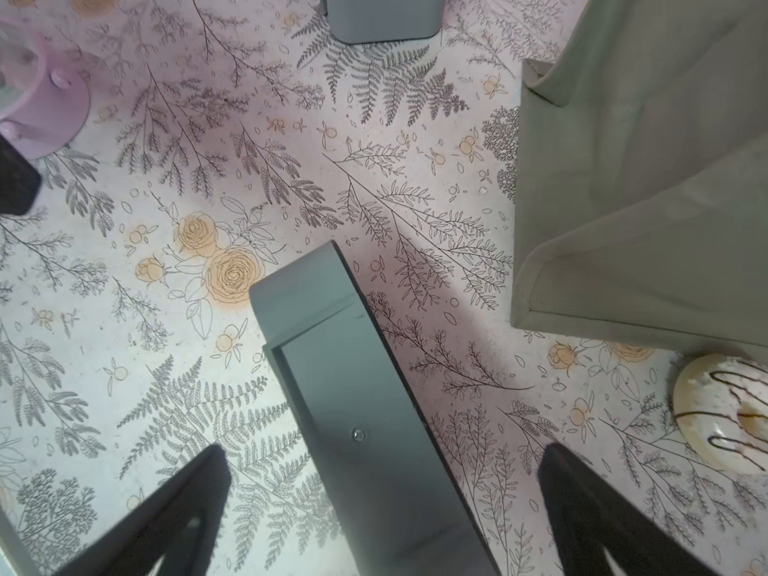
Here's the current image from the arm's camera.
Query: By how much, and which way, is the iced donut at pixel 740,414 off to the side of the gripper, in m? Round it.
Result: right: 0.24 meters
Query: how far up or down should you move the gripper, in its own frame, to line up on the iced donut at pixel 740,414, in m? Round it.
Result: down: 0.08 meters
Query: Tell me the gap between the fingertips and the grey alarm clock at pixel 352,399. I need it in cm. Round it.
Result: 3 centimeters
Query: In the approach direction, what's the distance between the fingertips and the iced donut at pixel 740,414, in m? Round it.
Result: 0.10 meters
